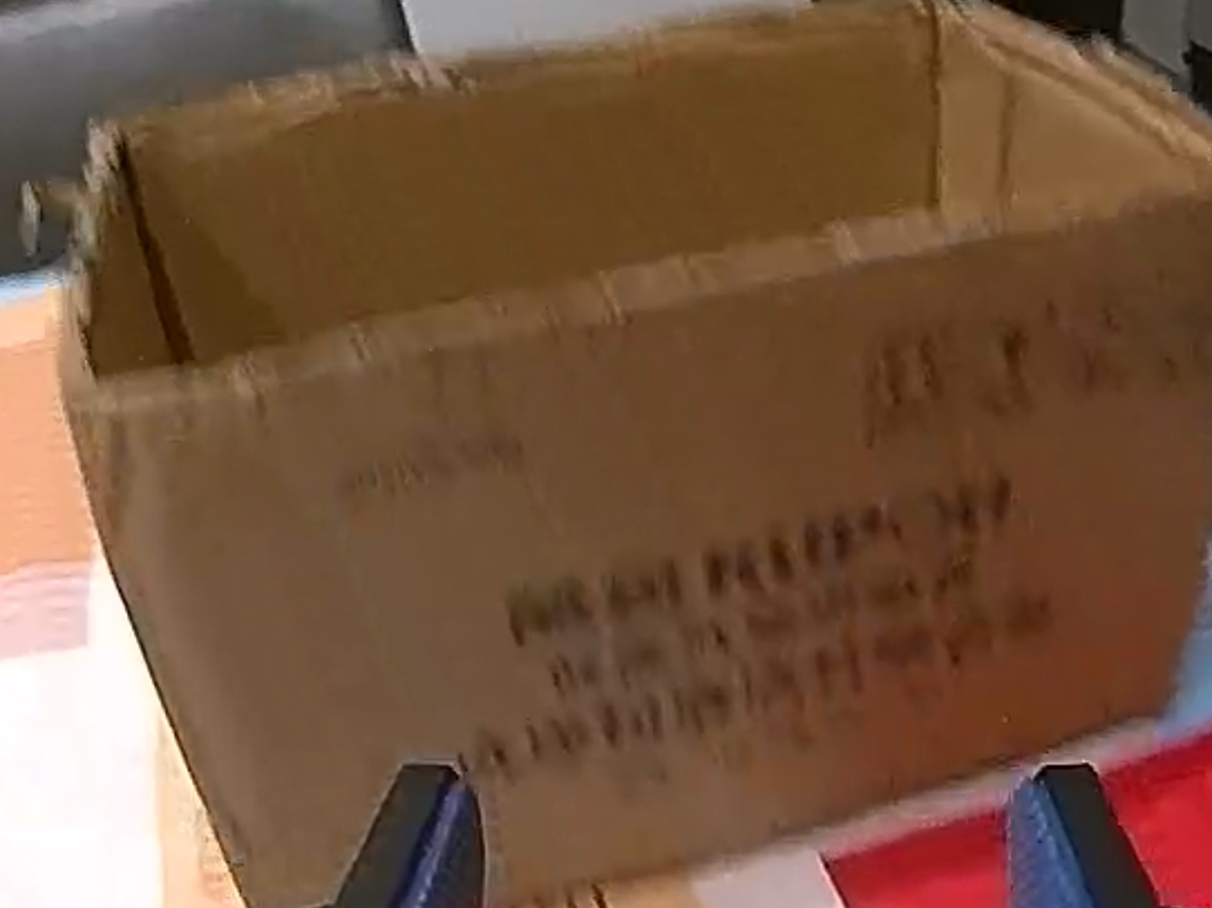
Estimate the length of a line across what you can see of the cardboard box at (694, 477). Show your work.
Physical span ≈ 20.5 cm
Edges: (631, 37), (747, 847)
Apparent span = √((747 − 631)² + (847 − 37)²) = 818 px
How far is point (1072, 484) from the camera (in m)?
0.278
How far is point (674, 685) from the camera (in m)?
0.270
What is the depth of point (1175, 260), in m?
0.256
